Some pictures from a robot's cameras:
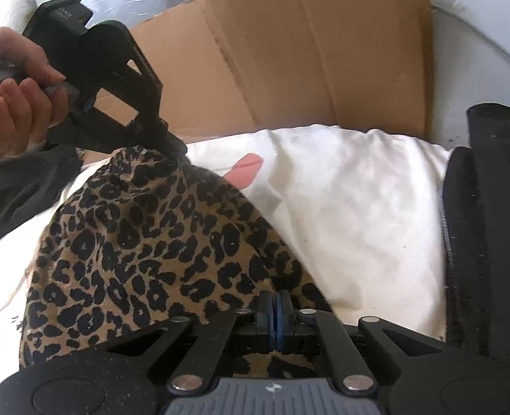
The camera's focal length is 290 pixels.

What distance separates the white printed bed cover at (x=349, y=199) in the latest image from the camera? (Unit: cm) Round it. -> 24
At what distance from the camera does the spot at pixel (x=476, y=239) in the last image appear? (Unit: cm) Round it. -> 16
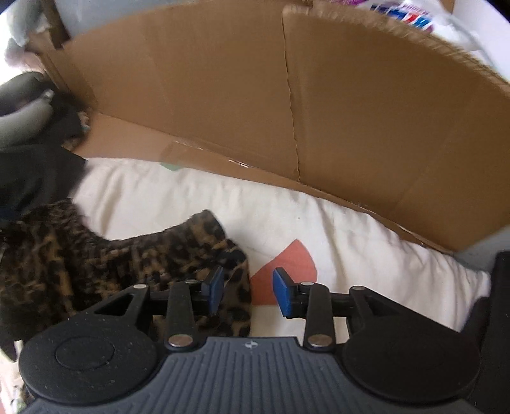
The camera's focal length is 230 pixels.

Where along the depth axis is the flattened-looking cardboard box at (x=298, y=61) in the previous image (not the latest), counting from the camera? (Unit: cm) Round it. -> 32
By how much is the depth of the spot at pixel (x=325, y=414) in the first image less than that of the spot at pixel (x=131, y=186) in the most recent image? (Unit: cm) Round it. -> 24
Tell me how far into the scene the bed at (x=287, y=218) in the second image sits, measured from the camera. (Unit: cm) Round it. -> 24
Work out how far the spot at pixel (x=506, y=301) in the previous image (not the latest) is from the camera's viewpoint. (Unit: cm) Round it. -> 12
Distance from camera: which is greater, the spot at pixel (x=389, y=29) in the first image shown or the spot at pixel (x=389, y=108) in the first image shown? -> spot at pixel (x=389, y=108) in the first image shown
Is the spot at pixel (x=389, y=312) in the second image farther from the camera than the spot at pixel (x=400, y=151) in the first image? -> no
